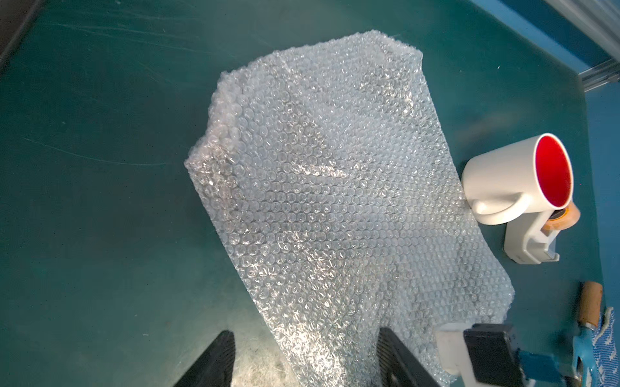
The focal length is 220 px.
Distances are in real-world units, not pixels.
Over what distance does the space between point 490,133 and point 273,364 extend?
0.413 meters

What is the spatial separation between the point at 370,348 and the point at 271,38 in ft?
0.973

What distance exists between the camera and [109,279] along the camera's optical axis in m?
0.154

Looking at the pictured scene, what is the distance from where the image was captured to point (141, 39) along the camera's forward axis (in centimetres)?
18.2

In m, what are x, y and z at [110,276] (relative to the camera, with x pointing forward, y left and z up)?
(0.154, 0.145, -0.056)

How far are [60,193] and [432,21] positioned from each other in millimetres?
450

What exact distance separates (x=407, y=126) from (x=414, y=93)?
45 millimetres

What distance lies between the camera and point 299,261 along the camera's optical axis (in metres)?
0.184

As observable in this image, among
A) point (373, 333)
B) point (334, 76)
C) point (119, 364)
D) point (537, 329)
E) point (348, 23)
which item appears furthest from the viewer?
point (537, 329)

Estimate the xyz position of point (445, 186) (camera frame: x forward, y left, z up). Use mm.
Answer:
(273, -169, 8)

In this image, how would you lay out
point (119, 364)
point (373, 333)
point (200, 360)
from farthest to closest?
point (373, 333)
point (119, 364)
point (200, 360)

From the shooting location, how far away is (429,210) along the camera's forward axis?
0.258 metres

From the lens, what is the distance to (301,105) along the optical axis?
0.693 ft

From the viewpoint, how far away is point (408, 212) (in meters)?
0.245

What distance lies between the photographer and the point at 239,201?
17.7 centimetres

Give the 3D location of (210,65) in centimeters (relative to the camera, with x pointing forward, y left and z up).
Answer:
(19.7, 9.0, 10.8)

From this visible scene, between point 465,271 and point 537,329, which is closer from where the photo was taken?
point 465,271

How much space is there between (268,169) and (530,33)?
0.550 metres

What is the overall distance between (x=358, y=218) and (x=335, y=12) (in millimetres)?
224

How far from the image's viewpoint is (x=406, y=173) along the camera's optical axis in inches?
9.83

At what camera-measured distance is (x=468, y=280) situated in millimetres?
265

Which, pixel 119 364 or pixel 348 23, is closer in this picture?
pixel 119 364

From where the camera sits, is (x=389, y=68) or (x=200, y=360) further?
(x=389, y=68)
